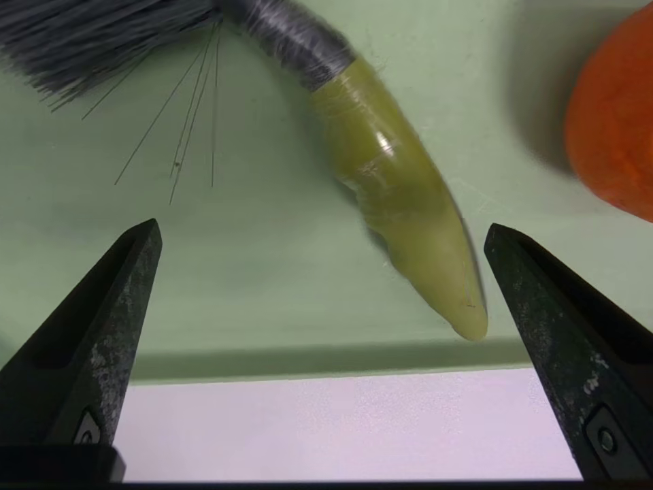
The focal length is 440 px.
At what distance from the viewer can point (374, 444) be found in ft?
0.701

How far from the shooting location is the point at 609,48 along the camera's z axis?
0.455ft

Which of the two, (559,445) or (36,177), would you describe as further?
(559,445)

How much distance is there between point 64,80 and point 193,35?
0.045m

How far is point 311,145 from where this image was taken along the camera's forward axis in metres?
0.162

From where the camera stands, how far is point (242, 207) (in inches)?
6.53

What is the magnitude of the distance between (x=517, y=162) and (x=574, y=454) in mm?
115

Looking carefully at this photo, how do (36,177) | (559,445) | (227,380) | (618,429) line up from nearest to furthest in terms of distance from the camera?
(618,429), (36,177), (227,380), (559,445)

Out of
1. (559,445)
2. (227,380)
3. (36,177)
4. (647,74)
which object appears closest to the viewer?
(647,74)

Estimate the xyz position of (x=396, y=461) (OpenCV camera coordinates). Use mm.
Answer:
(34, 107, 219)

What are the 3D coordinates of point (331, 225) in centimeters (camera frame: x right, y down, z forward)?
(0.2, -0.8, 17.3)

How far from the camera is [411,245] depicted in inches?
6.02

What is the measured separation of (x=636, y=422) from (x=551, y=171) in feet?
0.414

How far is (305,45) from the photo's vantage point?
12.3cm

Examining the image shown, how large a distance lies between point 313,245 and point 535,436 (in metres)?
0.153

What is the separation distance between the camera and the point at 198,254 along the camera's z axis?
0.555ft

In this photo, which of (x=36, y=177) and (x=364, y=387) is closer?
(x=36, y=177)

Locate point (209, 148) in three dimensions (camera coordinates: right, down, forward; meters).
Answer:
(-0.043, -0.035, 0.157)

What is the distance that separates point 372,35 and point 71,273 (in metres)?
0.144

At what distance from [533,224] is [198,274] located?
13.7 centimetres

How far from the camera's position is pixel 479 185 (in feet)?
0.580

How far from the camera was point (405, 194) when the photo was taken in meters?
0.144

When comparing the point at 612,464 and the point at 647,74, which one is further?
the point at 647,74
